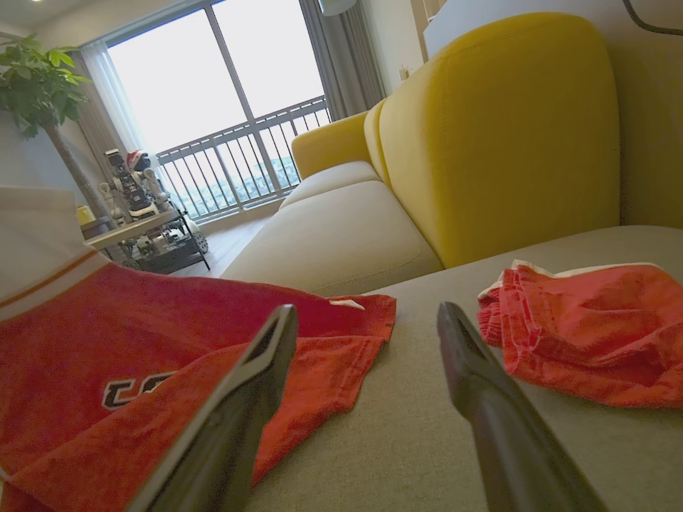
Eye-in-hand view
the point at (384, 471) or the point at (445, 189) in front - the point at (384, 471)
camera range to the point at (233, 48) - 368.3 cm
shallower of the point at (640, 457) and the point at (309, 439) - the point at (640, 457)
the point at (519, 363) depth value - 22.7 cm
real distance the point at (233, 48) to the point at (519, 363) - 422.9 cm
